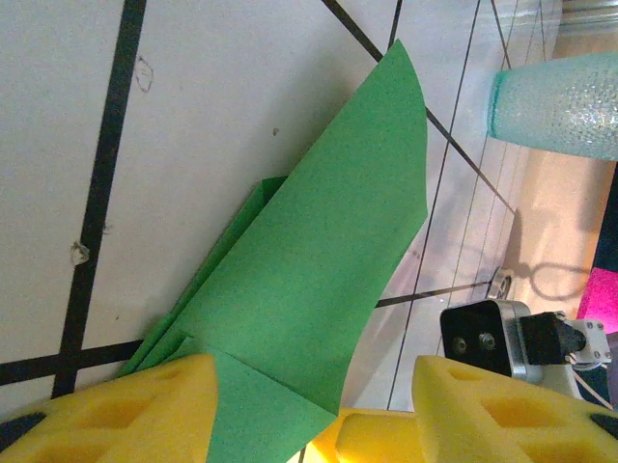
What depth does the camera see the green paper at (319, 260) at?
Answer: 12.4 cm
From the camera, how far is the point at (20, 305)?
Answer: 6.3 cm
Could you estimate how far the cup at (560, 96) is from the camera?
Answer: 26.4 cm
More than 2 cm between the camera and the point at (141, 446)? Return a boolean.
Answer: true
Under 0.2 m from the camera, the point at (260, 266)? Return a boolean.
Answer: true
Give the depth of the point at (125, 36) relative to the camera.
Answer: 6.8 cm
